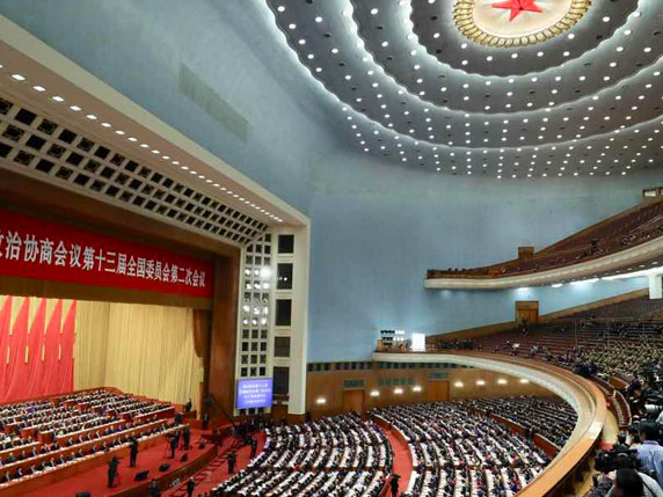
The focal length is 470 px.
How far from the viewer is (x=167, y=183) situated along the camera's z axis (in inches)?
558

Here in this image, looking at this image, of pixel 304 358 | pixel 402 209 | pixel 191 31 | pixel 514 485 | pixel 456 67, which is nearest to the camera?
pixel 514 485

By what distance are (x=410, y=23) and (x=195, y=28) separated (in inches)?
216

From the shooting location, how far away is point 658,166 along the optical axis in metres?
23.0

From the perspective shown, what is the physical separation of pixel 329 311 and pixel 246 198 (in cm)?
810

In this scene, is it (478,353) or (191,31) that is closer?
(191,31)

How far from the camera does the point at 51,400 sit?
19479 millimetres

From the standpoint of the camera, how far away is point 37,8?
844 centimetres

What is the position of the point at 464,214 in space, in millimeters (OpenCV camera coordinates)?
(7303, -1803, 25417)

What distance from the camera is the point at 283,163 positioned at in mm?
17878

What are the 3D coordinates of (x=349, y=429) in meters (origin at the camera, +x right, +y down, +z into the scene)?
(0.72, 6.72, 17.24)

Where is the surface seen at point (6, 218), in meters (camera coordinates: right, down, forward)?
(-7.25, -0.64, 11.46)

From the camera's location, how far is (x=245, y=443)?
16498 millimetres

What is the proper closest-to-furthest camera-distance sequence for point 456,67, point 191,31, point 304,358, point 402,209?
1. point 191,31
2. point 456,67
3. point 304,358
4. point 402,209

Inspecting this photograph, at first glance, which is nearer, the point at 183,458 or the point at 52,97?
the point at 52,97

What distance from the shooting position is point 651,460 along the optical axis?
256 centimetres

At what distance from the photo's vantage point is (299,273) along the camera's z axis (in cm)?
1949

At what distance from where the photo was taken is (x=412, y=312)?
79.8 feet

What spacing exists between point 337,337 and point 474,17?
14.5m

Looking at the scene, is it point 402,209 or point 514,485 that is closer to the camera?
point 514,485

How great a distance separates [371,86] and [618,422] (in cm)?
1270

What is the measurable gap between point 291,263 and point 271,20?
928 cm

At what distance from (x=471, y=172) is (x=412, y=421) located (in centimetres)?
1348
